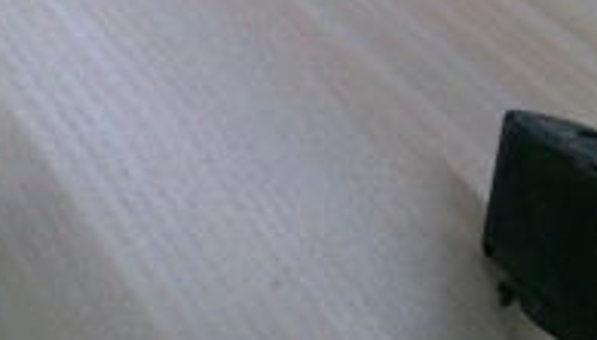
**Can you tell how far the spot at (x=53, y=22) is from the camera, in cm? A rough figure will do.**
Approx. 12 cm.

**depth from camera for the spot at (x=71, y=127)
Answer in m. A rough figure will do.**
Approx. 0.11 m.

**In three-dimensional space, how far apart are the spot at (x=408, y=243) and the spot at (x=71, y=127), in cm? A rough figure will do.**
Approx. 6 cm.

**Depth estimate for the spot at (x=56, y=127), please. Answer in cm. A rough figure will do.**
Approx. 11 cm.

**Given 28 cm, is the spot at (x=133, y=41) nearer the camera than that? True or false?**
True.

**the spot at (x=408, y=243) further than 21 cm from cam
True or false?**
False.

